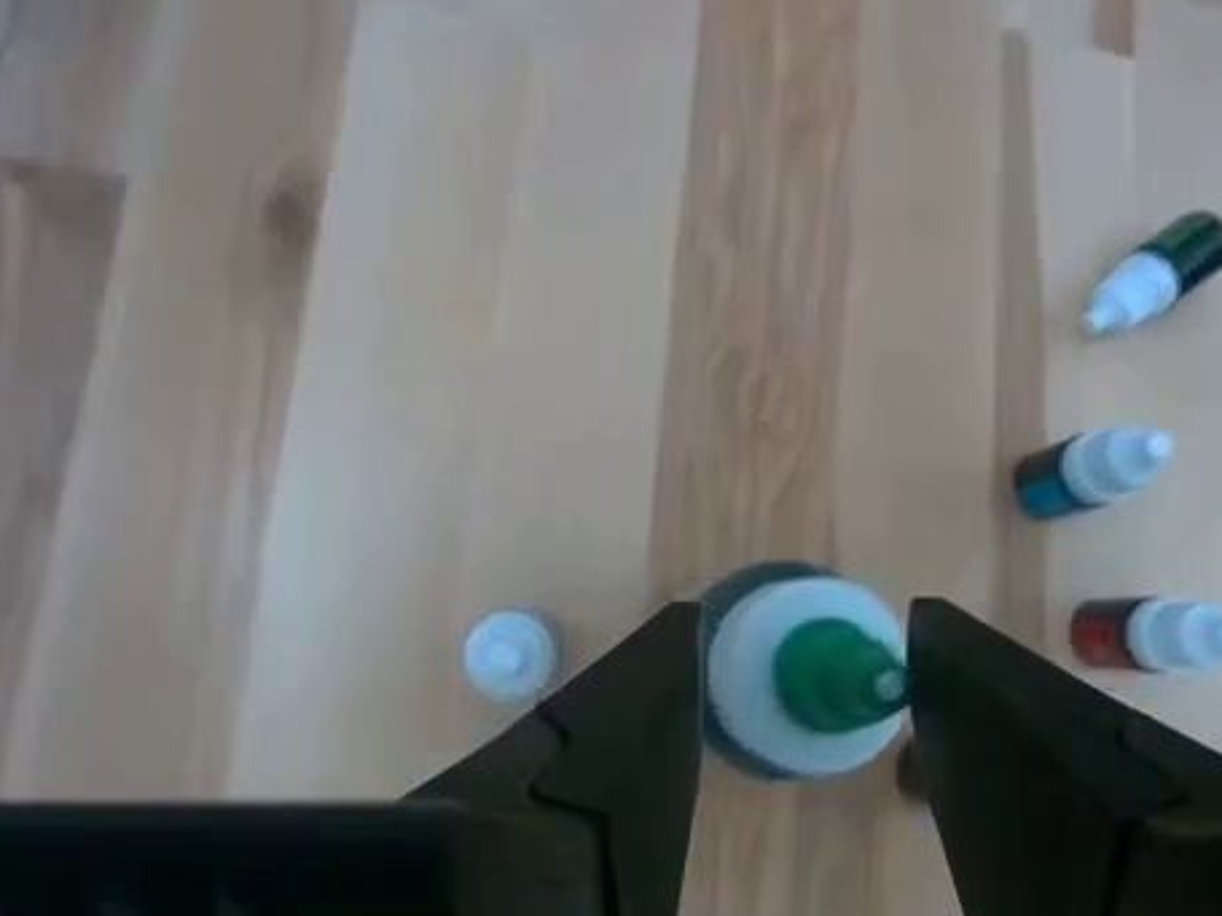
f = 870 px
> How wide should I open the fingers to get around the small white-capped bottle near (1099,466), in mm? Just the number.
17
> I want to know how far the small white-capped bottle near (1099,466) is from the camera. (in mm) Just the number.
201
